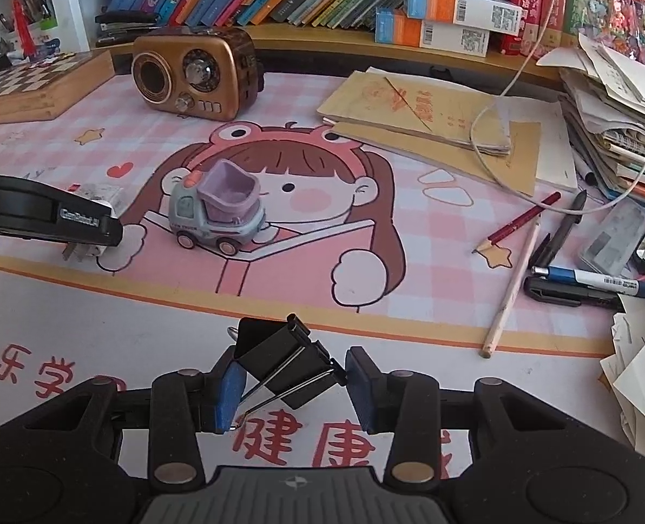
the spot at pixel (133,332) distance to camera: 20.6 centimetres
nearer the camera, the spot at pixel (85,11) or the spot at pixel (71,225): the spot at pixel (71,225)
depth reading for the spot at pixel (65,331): 20.2 centimetres
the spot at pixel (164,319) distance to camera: 21.3 centimetres
